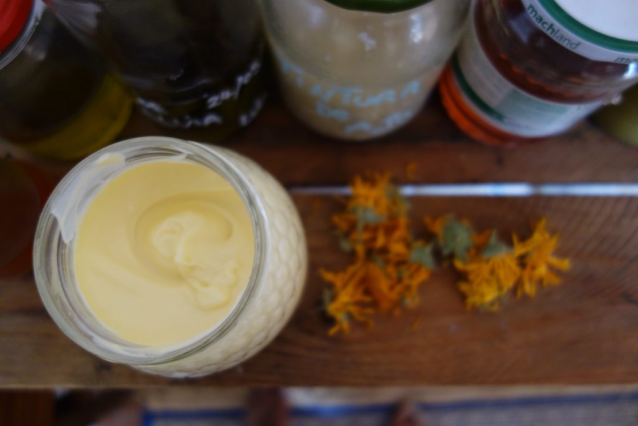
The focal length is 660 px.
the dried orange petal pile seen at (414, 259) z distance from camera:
24.4 cm
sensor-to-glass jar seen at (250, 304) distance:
18.2 cm
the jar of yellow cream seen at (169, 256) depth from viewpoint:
20.8 cm
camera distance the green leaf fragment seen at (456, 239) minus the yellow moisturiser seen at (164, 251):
3.7 cm
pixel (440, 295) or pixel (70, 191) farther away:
pixel (440, 295)
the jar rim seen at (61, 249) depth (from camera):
19.7 cm
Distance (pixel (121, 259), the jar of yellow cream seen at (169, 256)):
1.5 cm
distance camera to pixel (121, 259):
20.8 cm
